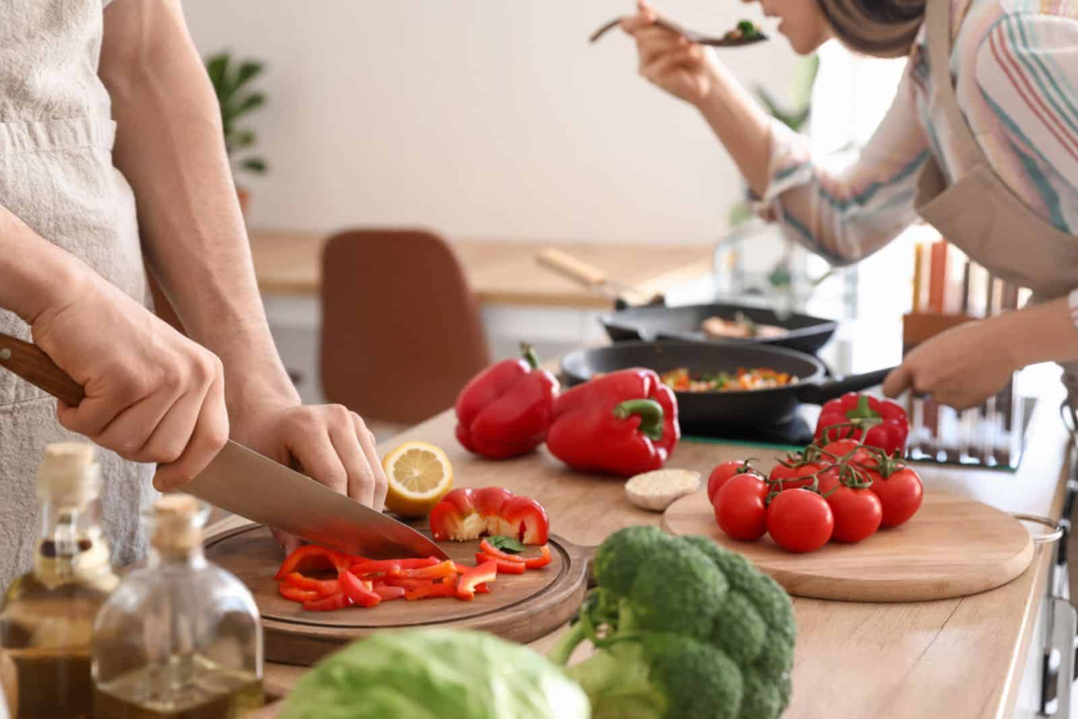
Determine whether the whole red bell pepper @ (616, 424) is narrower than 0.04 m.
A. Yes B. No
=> B.
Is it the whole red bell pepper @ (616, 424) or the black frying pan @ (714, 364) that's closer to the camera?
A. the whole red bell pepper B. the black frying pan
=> A.
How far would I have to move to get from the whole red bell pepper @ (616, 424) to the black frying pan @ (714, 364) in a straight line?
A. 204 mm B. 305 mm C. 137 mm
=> B.
